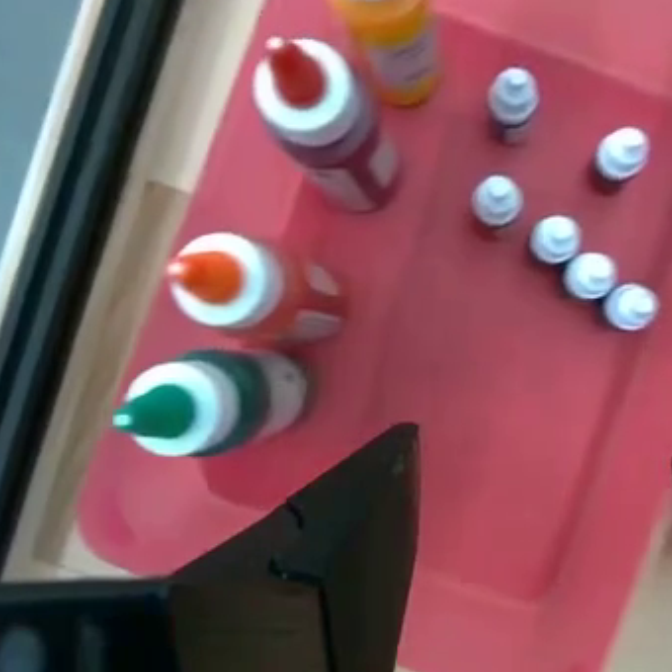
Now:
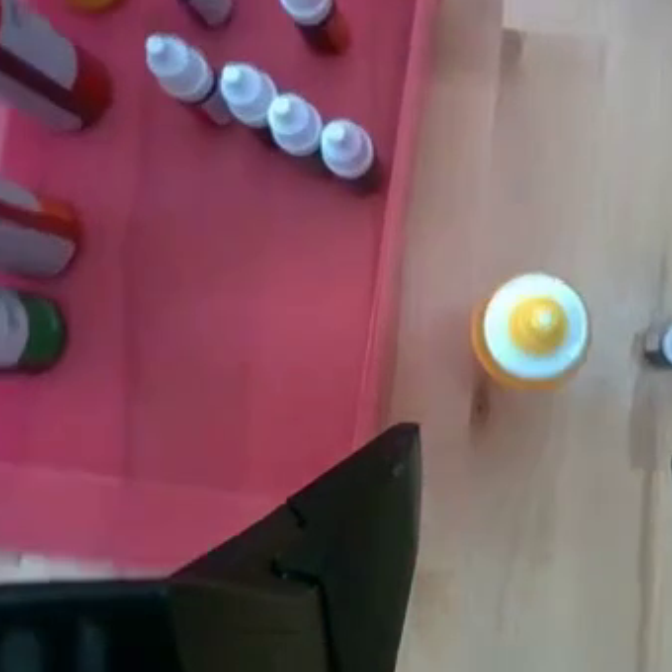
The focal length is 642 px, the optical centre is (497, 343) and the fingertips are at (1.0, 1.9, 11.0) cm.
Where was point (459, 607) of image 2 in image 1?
out of view
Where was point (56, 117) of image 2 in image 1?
[358, 204]
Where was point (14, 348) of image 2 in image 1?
[290, 415]
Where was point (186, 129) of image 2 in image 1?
[460, 231]
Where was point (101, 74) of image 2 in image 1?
[402, 170]
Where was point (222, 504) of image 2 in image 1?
[431, 585]
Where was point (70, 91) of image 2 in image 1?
[383, 188]
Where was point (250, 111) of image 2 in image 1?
[554, 255]
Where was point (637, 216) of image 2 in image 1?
out of view
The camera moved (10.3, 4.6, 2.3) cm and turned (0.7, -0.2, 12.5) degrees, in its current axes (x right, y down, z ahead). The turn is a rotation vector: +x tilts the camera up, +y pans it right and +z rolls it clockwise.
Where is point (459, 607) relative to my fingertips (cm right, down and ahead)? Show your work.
In image 1: out of view, so can't triangulate
Depth by eye: about 25.6 cm
Right of the camera = (x - centre x) * depth / focal length = (459 - 497) * 25.6 / 642 = -1.5 cm
Down from the camera = (y - centre y) * depth / focal length = (607 - 343) * 25.6 / 642 = 10.5 cm
Offset = (right, down, depth) - fingertips = (-1.5, 10.5, 25.6) - (1.0, 1.9, 11.0) = (-2.5, 8.6, 14.6) cm
Between the fingers? no
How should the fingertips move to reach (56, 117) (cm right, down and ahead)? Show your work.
In image 1: (358, 204)
Lens distortion: small
With the camera's turn undone = (358, 204) rotated by (-0.7, 0.2, -12.5) degrees = (335, 245)
Parallax in x = 335 - 56 = 279 px
Pixels from centre = 335 - 497 = -162 px
Depth = (focal length * move right - pixels from centre * move ahead) / parallax = (642 * 10.3 - (-162) * 2.3) / 279 = (6612.6 - (-372.6)) / 279 = 6985.2 / 279 = 25.0 cm
Right of the camera: about -17.4 cm
Down from the camera: about -8.9 cm
Offset = (right, down, depth) - fingertips = (-17.4, -8.9, 25.0) - (1.0, 1.9, 11.0) = (-18.4, -10.8, 14.0) cm
Between the fingers? no
